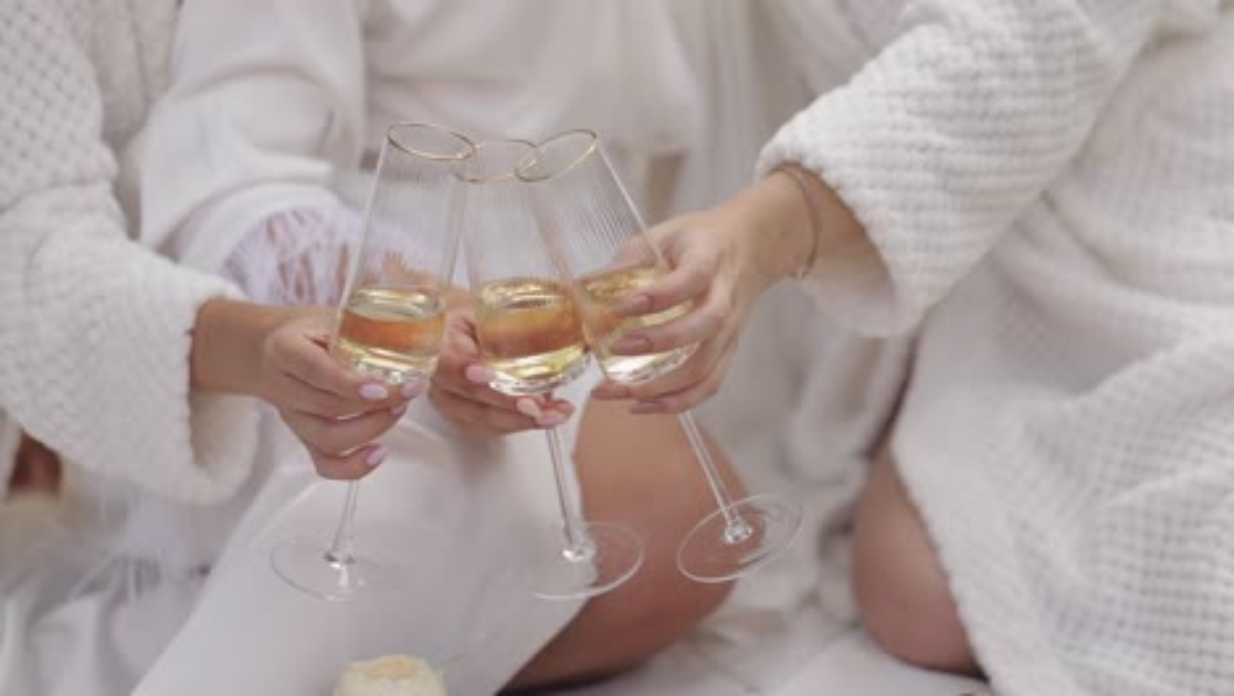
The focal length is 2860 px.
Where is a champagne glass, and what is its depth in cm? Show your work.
Position in the image: (388, 325)
Endpoints: (330, 599), (431, 125)
Apparent size = √((431 − 330)² + (599 − 125)²) = 485 px
Real size ≈ 23.1 cm
Distance from the camera = focal length × real size / apparent size = 2860 × 23.1 / 485 = 136.2 cm
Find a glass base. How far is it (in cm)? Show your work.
Position in the image: (330, 570)
Endpoints: (270, 560), (396, 586)
Apparent size = √((396 − 270)² + (586 − 560)²) = 129 px
Real size ≈ 6.7 cm
Distance from the camera = focal length × real size / apparent size = 2860 × 6.7 / 129 = 148.5 cm
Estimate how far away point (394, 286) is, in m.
1.362
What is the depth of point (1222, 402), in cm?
153.9
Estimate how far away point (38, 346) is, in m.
1.550
